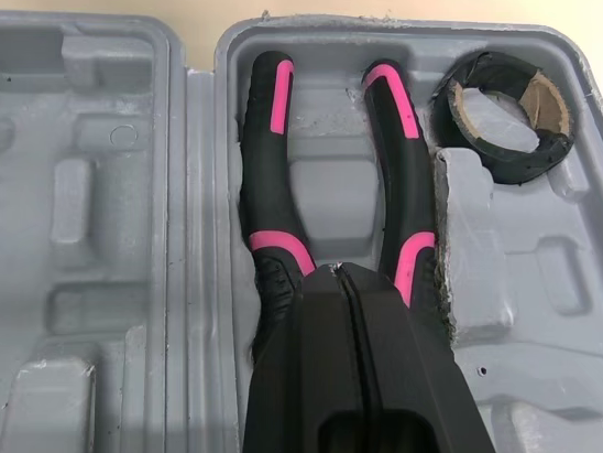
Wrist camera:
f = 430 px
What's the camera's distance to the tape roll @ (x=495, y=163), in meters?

Looking through the camera, the tape roll @ (x=495, y=163) is about 0.131 meters away.

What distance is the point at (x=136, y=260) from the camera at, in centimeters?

The camera is separated from the point at (x=136, y=260) by 11.2 centimeters.

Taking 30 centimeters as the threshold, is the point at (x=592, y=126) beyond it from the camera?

no

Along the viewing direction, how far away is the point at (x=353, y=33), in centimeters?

The point at (x=353, y=33) is at a depth of 13.5 centimeters.

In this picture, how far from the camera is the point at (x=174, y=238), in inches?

The range from the camera to the point at (x=174, y=238) is 4.2 inches.

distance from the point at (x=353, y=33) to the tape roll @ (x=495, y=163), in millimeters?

The vector from the point at (x=353, y=33) to the tape roll @ (x=495, y=163) has a length of 59 millimeters.

